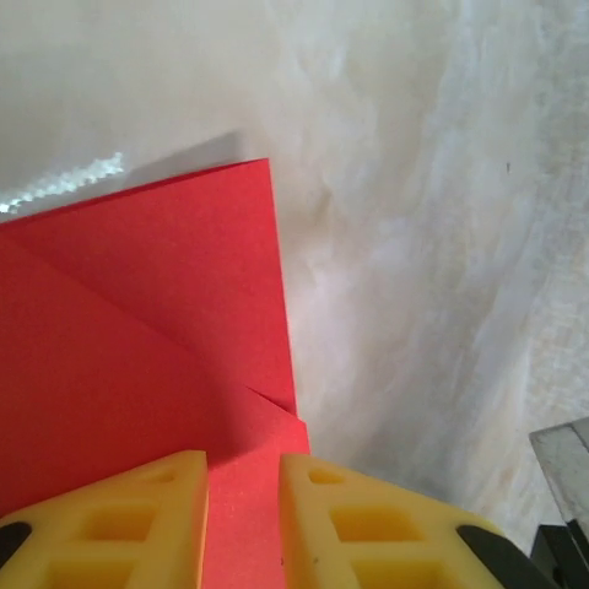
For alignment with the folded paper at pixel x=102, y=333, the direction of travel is left.
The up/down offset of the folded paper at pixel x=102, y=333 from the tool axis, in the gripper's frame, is 3.6cm up.
